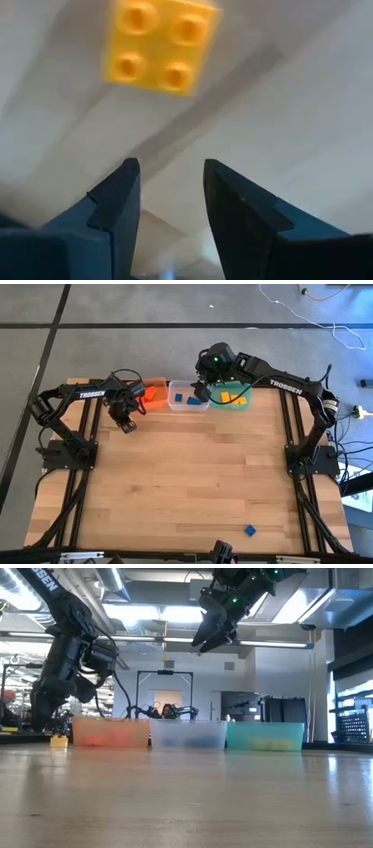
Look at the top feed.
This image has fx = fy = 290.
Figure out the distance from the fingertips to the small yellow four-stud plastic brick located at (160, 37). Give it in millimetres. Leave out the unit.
49
